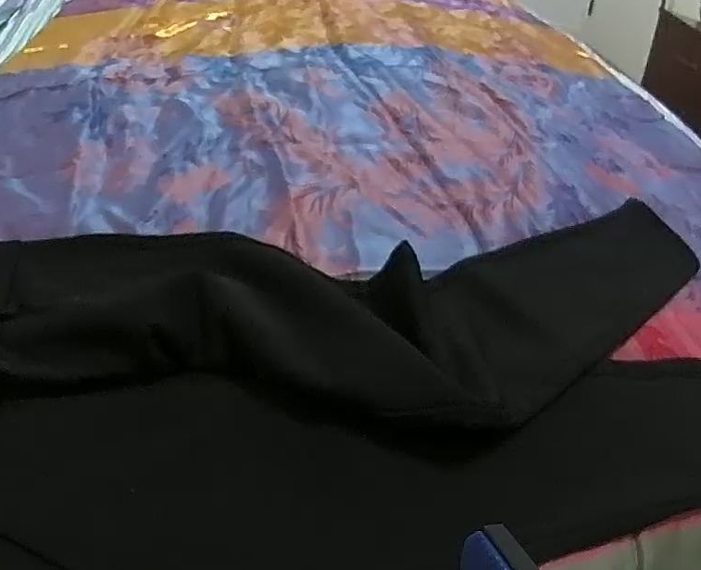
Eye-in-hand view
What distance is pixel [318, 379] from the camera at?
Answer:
I'd estimate 15.7 in.
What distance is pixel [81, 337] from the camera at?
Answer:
I'd estimate 16.0 in.
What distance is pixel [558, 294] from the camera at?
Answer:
I'd estimate 21.2 in.
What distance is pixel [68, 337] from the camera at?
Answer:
I'd estimate 16.0 in.
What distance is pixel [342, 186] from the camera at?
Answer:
I'd estimate 25.2 in.
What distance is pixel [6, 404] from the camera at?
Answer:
I'd estimate 14.6 in.
